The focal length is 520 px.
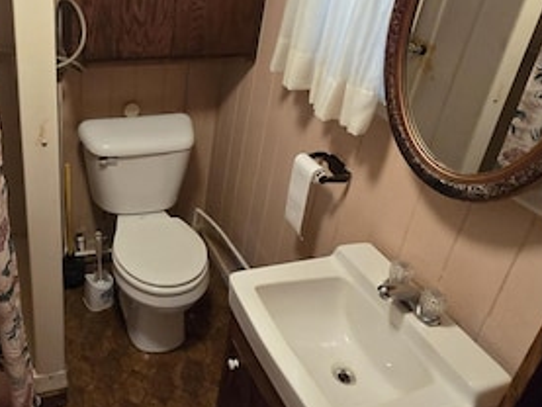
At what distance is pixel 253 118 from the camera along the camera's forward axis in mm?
2097

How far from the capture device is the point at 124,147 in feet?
6.27

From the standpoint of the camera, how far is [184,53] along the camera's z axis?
1921mm

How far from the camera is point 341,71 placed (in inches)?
59.0

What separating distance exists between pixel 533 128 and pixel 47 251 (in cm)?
122

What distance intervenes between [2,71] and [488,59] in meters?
1.26

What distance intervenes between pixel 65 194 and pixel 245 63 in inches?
37.3

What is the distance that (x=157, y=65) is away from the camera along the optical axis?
2074mm

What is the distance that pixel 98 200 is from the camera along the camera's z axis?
80.2 inches

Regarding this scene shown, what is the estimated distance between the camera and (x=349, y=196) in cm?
164

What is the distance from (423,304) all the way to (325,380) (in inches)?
12.1

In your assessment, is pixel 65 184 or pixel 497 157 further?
pixel 65 184

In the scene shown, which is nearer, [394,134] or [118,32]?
[394,134]

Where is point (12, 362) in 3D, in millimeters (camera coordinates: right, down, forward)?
(-780, 478, 1486)

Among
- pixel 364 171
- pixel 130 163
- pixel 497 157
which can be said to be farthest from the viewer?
pixel 130 163

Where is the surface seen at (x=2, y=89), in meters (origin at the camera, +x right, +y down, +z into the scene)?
(-0.82, -0.35, 1.41)

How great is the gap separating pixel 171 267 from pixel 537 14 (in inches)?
52.6

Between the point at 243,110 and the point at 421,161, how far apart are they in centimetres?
100

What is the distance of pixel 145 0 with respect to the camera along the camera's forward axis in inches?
68.8

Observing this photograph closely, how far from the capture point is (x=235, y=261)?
2.42 meters

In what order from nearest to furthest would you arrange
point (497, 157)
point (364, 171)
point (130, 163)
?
point (497, 157), point (364, 171), point (130, 163)

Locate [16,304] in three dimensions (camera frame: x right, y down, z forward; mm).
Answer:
(-735, 291, 1406)

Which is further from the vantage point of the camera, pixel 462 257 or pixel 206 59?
pixel 206 59
